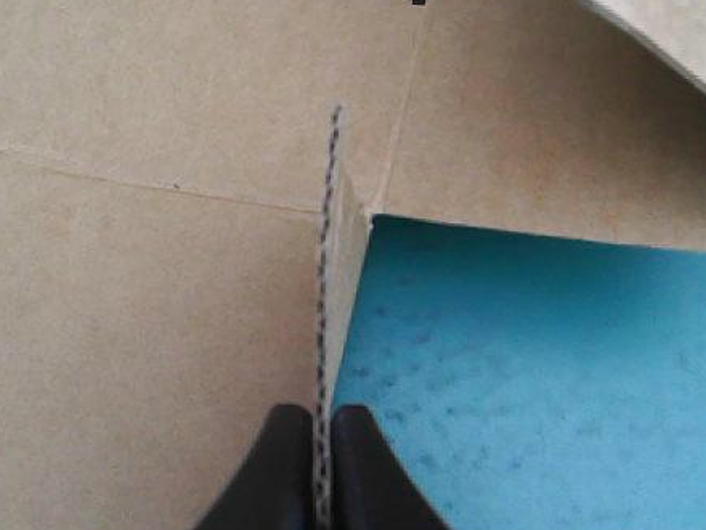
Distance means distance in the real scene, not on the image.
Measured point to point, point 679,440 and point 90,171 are 176 millimeters apart.
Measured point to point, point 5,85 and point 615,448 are 200 millimeters apart.
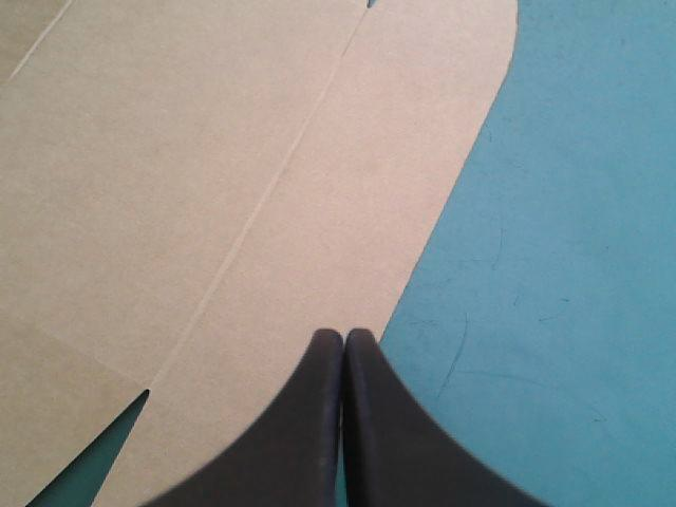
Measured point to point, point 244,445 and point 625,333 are 278 millimeters apart.
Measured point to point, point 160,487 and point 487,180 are 245 millimeters apart.
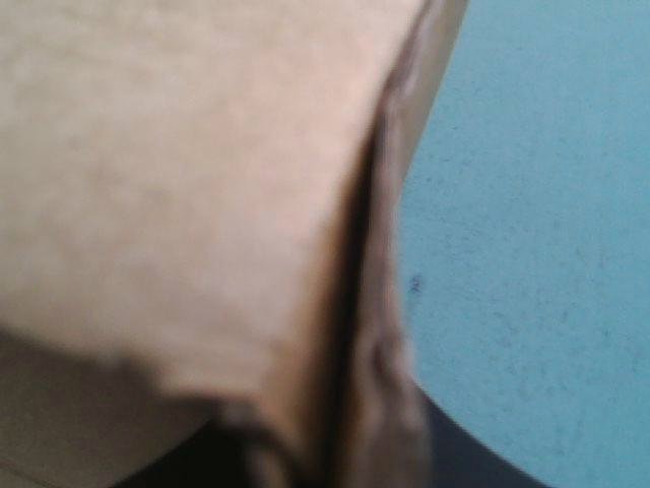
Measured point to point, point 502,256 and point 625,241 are 63 millimeters apart.
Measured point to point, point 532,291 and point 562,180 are 67 millimeters apart.
